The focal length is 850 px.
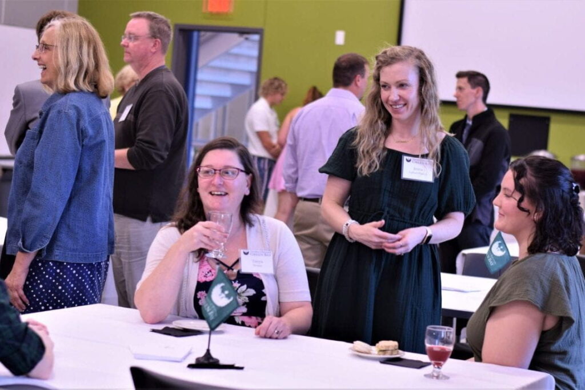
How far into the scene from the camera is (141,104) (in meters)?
4.19

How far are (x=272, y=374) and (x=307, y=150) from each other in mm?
2903

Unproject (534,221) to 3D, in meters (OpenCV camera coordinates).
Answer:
(0.69, 0.08, 2.42)

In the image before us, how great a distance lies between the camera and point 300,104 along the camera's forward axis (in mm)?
9023

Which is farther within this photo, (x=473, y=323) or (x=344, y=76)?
(x=344, y=76)

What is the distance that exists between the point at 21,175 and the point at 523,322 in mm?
1780

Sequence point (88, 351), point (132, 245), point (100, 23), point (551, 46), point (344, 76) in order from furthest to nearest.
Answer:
point (100, 23)
point (551, 46)
point (344, 76)
point (132, 245)
point (88, 351)

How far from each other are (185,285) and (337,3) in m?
6.56

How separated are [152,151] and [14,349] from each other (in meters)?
2.27

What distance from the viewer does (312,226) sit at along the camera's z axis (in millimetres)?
4918

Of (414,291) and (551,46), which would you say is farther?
(551,46)

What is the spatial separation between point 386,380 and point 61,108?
1529 mm

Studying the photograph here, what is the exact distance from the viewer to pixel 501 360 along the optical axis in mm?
2303

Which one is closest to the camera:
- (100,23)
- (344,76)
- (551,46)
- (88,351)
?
(88,351)

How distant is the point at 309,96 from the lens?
839 cm

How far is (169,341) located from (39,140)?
101 centimetres

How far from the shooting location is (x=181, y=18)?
9.51m

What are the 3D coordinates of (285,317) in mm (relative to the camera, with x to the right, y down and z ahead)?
(-21, 388, 2682)

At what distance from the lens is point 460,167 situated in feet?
9.94

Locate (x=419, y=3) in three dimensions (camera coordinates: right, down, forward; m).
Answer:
(1.25, -1.90, 8.38)

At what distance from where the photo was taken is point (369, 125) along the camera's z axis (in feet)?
10.0

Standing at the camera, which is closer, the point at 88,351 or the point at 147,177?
the point at 88,351

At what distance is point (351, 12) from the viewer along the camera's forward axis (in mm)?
8766
